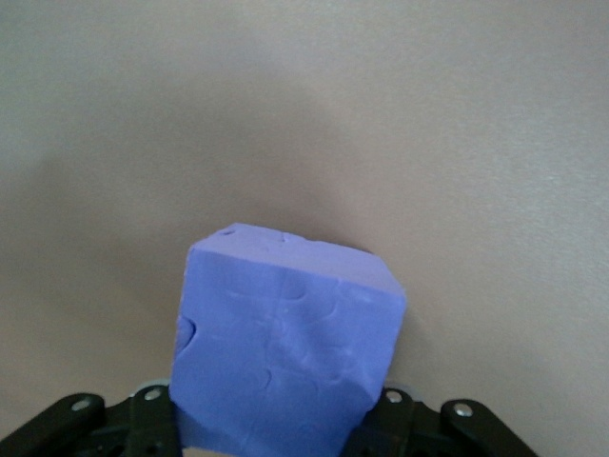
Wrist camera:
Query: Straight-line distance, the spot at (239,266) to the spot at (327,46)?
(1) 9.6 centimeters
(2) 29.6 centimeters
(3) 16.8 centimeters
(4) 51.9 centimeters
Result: 1
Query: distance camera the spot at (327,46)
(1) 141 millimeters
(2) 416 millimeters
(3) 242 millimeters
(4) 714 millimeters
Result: 1
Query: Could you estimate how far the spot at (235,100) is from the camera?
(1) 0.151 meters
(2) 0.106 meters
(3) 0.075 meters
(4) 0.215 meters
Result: 1
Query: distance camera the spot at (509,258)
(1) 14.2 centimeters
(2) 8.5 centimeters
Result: 1
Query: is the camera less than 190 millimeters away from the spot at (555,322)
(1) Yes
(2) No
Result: 1
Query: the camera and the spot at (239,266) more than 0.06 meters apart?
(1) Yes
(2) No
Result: 1
